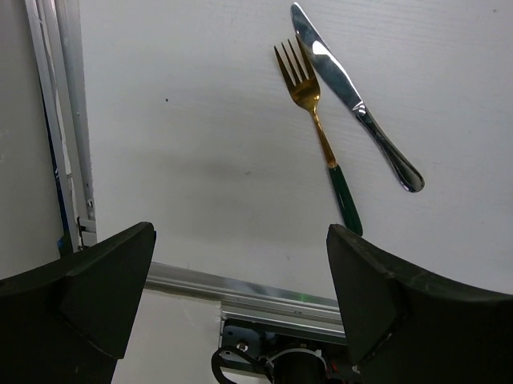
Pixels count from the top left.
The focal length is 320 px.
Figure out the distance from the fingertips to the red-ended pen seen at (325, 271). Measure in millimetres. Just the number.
Not in this picture.
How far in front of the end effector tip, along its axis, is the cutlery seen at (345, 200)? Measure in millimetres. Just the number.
99
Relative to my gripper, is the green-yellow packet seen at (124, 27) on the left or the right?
Not visible.
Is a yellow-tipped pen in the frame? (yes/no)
No.
